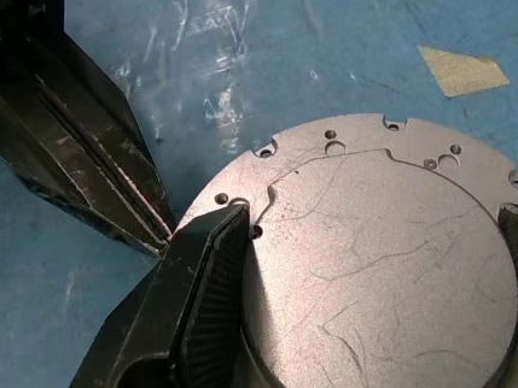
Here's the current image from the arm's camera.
Operator: Please tell me how long the small tan paper-like scrap at (460, 75) is. Report lengths in cm.
Robot: 2.9 cm
Operator: What depth would a depth sensor at the camera report for the small tan paper-like scrap at (460, 75) in cm?
Robot: 18.0 cm
